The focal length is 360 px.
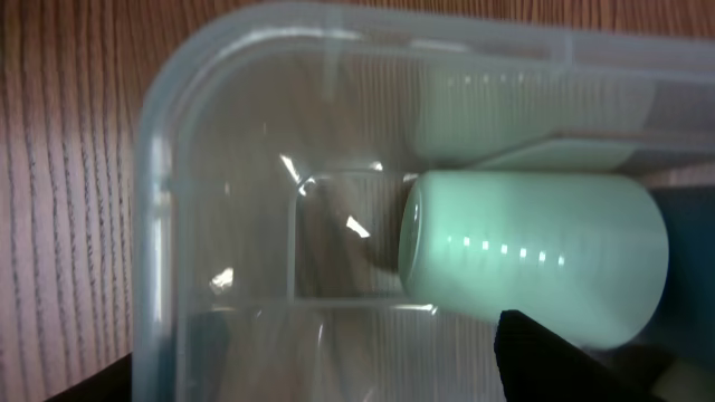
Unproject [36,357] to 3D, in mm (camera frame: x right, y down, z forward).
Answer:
(-160, 80, 180)

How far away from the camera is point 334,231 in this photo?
0.196 m

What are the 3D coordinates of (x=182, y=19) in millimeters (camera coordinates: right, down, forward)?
(-90, -94, 188)

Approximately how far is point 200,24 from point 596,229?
206mm

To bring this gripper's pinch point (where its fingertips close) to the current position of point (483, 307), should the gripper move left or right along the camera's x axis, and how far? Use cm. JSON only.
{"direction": "right", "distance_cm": 5.1}

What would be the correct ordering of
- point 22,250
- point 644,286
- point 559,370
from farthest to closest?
1. point 22,250
2. point 644,286
3. point 559,370

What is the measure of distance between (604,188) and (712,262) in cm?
4.0

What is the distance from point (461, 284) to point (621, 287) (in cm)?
5.6

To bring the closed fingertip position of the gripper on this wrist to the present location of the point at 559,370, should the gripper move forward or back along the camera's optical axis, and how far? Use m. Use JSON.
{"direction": "back", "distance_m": 0.028}

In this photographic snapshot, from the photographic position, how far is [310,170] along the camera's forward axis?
0.193 m

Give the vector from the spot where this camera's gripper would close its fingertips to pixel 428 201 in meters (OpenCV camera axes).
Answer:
(0.029, -0.034, 0.046)

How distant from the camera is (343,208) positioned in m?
0.197

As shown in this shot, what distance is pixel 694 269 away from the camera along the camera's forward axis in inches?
5.02

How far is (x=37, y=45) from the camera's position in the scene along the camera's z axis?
180 millimetres

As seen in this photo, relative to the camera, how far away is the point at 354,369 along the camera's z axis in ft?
0.647

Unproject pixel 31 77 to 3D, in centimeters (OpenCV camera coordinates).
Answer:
(-16.1, -6.1, 18.0)

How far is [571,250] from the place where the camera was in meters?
0.131

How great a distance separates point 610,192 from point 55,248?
0.255 metres

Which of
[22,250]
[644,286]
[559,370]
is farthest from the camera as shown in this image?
[22,250]

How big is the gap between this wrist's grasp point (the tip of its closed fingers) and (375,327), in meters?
0.110

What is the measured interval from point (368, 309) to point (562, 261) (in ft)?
0.337

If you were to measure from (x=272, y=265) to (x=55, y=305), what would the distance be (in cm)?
11.0

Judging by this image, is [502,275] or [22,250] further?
[22,250]

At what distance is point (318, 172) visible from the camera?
19.5 cm

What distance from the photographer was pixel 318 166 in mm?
192

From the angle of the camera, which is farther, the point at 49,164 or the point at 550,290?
the point at 49,164
